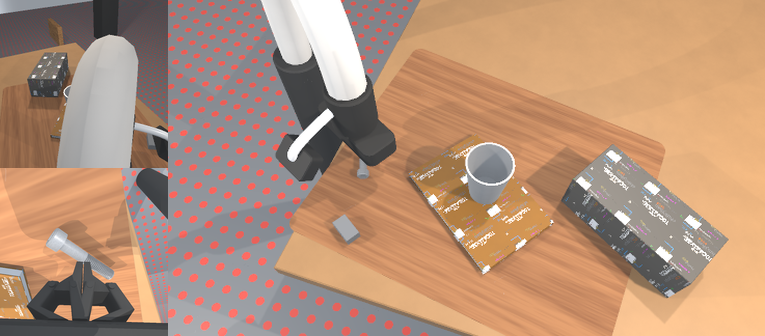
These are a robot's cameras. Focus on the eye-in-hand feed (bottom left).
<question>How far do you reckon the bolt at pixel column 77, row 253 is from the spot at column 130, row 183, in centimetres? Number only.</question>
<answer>66.8</answer>
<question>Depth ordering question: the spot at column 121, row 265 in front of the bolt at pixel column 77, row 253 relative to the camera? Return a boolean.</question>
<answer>False</answer>
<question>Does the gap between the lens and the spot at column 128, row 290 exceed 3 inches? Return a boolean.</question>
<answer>True</answer>
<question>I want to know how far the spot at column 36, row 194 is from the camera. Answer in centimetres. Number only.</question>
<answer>9.3</answer>
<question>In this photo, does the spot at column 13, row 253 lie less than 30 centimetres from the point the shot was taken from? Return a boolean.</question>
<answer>True</answer>
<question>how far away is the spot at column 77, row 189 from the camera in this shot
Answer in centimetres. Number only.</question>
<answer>8.8</answer>
